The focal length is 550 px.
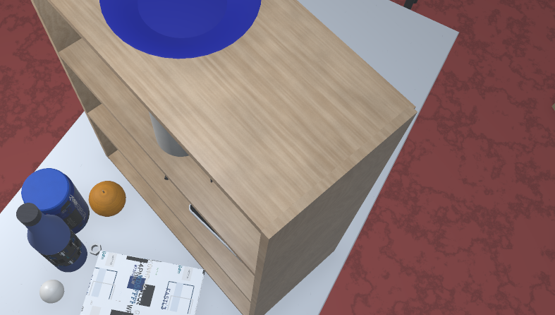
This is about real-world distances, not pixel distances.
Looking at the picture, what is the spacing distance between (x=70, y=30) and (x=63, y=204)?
29.8 cm

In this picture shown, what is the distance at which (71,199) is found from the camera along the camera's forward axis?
0.92 meters

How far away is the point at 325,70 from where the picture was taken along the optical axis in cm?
58.1

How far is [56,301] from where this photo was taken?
0.94 m

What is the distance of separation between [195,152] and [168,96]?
69mm

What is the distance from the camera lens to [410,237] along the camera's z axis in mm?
1937

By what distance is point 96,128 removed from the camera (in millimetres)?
970

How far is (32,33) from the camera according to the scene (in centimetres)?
218.8

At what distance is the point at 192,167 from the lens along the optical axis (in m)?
0.71

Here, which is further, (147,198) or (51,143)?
(51,143)

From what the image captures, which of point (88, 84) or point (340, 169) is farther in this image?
point (88, 84)

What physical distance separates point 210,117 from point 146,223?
1.765ft

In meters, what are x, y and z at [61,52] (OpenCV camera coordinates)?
(-0.300, -0.145, 0.766)

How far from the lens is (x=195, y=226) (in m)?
0.85

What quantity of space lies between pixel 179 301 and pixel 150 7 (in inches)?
21.60

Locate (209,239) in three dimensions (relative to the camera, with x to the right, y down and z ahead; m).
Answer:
(-0.103, 0.124, 0.841)

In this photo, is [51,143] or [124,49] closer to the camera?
[124,49]
